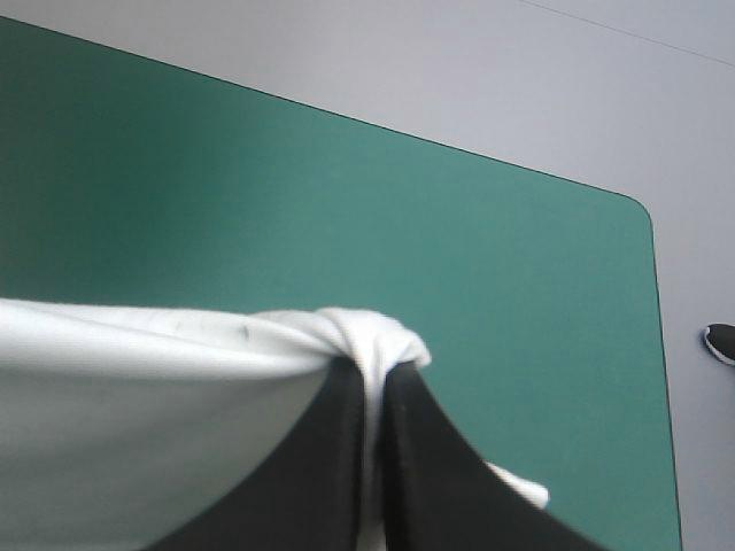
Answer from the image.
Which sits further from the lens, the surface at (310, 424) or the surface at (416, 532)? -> The surface at (310, 424).
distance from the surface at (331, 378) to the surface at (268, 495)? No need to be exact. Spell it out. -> Four centimetres.
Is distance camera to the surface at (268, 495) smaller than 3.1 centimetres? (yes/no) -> No.
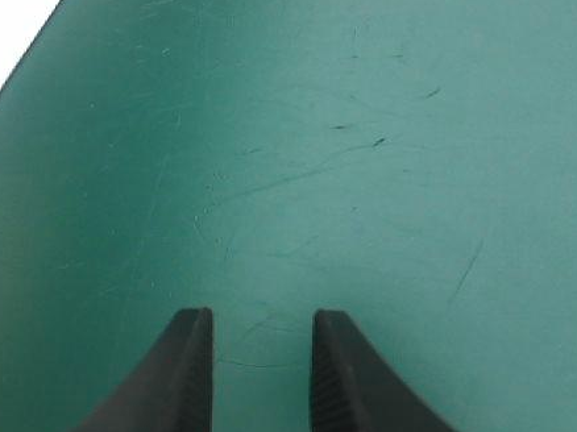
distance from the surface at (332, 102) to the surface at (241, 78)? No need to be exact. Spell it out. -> Four centimetres.
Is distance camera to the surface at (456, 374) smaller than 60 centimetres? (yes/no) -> Yes.
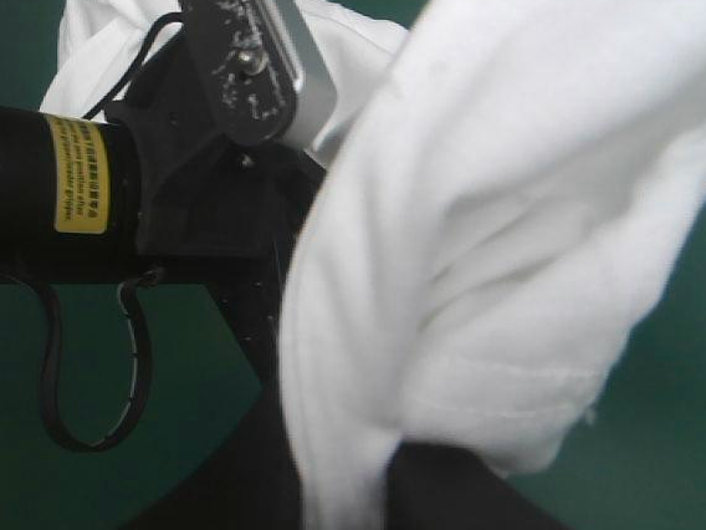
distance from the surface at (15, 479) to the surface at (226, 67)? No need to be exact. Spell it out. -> Forty-two centimetres.
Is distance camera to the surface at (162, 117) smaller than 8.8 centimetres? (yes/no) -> No.
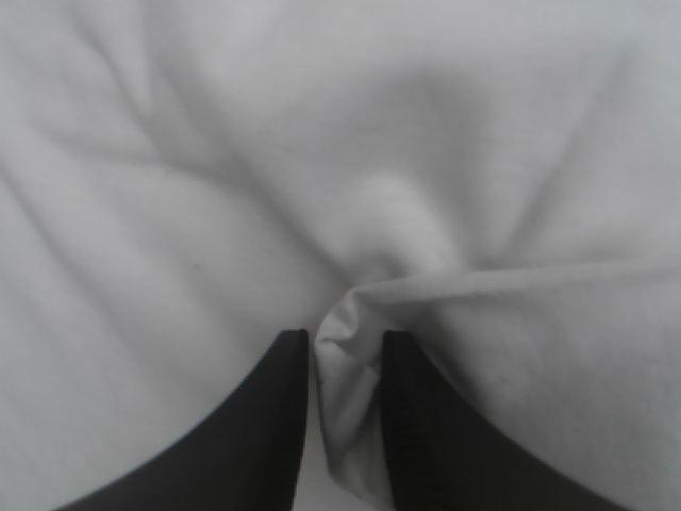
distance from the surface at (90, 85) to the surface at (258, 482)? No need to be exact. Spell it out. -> Twelve centimetres.
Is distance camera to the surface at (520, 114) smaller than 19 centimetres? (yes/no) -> Yes.
